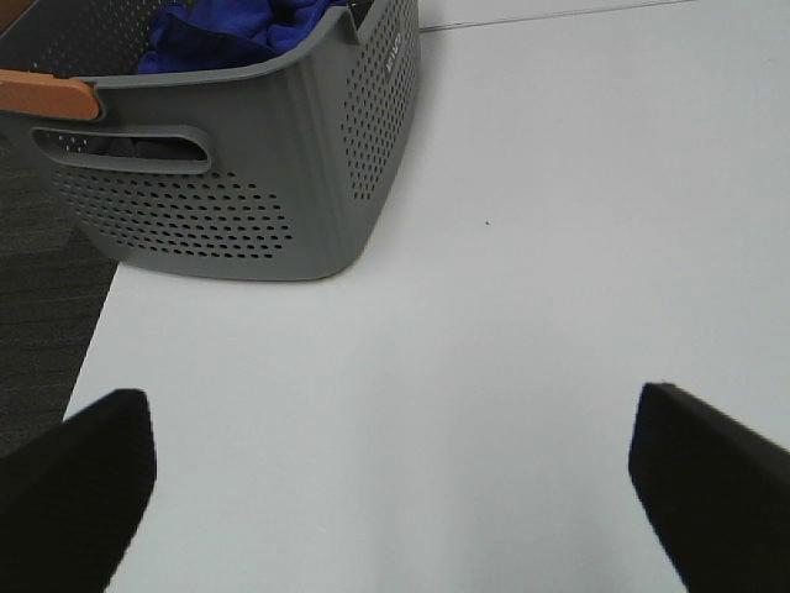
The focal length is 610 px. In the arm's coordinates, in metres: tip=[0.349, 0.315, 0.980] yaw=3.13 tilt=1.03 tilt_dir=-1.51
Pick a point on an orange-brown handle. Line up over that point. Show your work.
Orange-brown handle: at (43, 93)
Going straight down, the gripper lands: below the picture
Offset right in the picture ~ -0.202 m
Offset up in the picture ~ 0.237 m
Picture right, in the arm's axes = (cos(yaw), sin(yaw)) = (cos(3.13), sin(3.13)) = (-1.000, 0.012)
Picture up, in the arm's axes = (-sin(yaw), cos(yaw)) = (-0.012, -1.000)
Move = offset right * picture right + offset up * picture up = -0.202 * (-1.000, 0.012) + 0.237 * (-0.012, -1.000) = (0.199, -0.239) m
New position = tip + move = (0.349, 0.315) + (0.199, -0.239) = (0.548, 0.076) m
Distance to move = sqrt(0.199**2 + (-0.239)**2) = 0.311 m
Already lined up (within 0.02 m)? 0.311 >= 0.02, so no
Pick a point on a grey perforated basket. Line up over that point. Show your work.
Grey perforated basket: at (248, 185)
Going straight down, the gripper lands: below the picture
Offset right in the picture ~ -0.107 m
Offset up in the picture ~ 0.231 m
Picture right, in the arm's axes = (cos(yaw), sin(yaw)) = (cos(3.13), sin(3.13)) = (-1.000, 0.012)
Picture up, in the arm's axes = (-sin(yaw), cos(yaw)) = (-0.012, -1.000)
Move = offset right * picture right + offset up * picture up = -0.107 * (-1.000, 0.012) + 0.231 * (-0.012, -1.000) = (0.104, -0.232) m
New position = tip + move = (0.349, 0.315) + (0.104, -0.232) = (0.453, 0.083) m
Distance to move = sqrt(0.104**2 + (-0.232)**2) = 0.254 m
Already lined up (within 0.02 m)? 0.254 >= 0.02, so no
